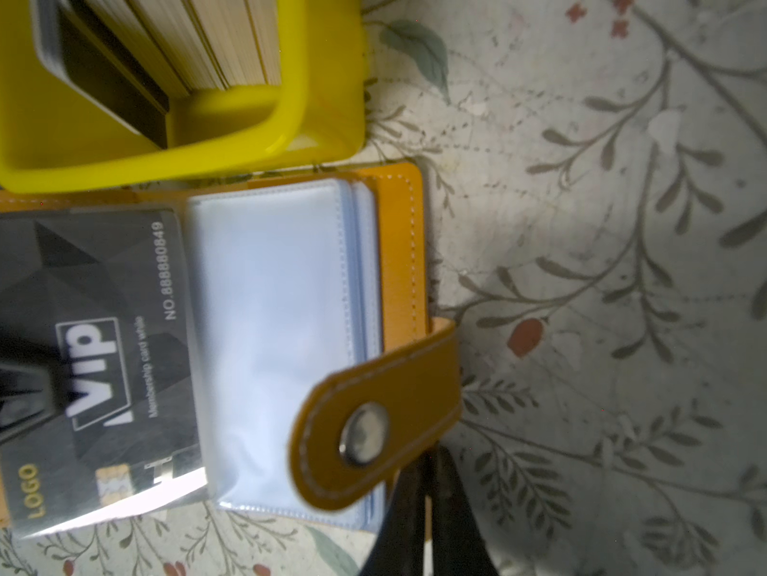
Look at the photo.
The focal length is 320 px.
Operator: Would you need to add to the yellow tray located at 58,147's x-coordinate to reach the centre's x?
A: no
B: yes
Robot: B
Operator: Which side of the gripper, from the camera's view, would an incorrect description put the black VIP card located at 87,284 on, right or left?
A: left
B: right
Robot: B
